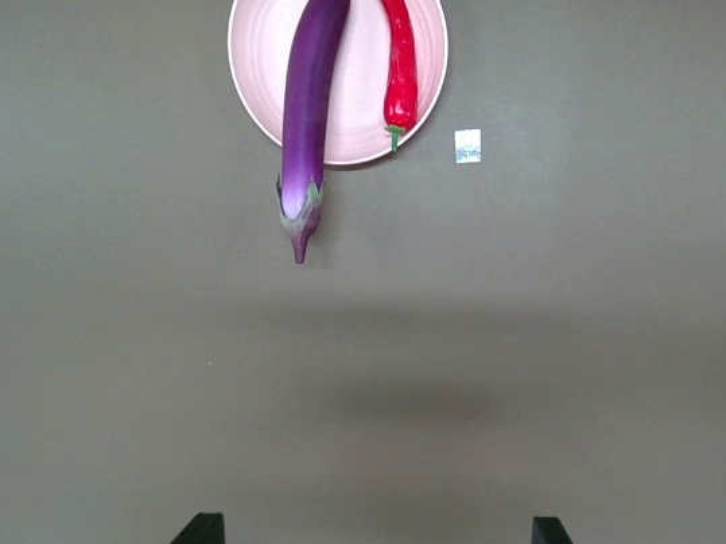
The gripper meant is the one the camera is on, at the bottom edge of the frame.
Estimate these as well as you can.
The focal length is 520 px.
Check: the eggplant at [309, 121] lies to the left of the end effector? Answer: Yes.
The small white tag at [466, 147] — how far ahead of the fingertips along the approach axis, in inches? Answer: Around 14.1 inches forward.
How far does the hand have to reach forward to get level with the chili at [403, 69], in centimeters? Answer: Approx. 32.1 centimeters.
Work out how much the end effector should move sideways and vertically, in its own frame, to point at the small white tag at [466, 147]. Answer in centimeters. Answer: Shift 6.1 centimeters to the right and 20.7 centimeters up.
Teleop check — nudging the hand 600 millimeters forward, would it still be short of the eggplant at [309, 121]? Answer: No.
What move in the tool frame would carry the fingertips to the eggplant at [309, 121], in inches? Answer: The fingertips will meet the eggplant at [309, 121] after a gripper-frame move of 3.2 inches to the left, 8.5 inches up and 12.1 inches forward.
